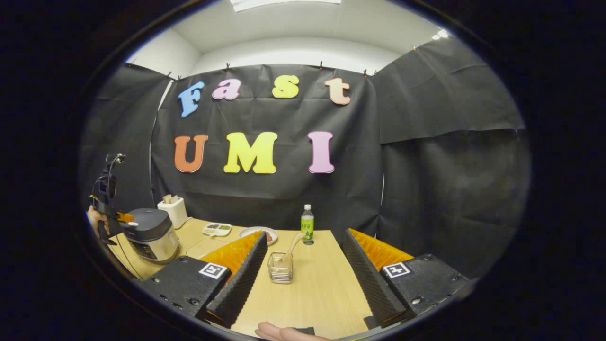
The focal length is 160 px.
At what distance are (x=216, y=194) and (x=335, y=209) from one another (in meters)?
0.807

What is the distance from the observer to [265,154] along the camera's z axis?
0.971 metres

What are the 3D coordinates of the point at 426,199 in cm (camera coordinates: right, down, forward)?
(66.6, 15.8, 60.7)

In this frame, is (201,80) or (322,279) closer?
(322,279)

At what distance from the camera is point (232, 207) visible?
914 mm

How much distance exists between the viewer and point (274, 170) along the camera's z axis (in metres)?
0.963

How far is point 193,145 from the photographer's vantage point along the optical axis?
87.5 centimetres

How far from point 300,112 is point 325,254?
0.994 metres

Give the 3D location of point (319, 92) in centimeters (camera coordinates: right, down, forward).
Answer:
(12.9, -70.5, 100.4)

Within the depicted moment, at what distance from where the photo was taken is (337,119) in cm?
97.8

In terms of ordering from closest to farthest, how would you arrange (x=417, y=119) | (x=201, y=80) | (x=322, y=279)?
1. (x=322, y=279)
2. (x=417, y=119)
3. (x=201, y=80)

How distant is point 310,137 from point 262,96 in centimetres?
52.9

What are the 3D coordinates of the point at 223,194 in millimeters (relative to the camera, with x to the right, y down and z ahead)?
(-533, 156, 908)

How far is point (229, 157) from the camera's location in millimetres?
945

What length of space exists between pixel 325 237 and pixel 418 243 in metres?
0.564

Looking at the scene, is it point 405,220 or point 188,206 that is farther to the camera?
point 188,206

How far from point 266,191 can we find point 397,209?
33.42 inches

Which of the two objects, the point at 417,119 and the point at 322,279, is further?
the point at 417,119

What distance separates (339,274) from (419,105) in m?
1.057

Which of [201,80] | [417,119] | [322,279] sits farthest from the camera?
[201,80]

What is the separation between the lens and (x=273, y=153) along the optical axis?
38.36 inches

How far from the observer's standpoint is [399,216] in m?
0.768

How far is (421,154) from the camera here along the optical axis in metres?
0.659
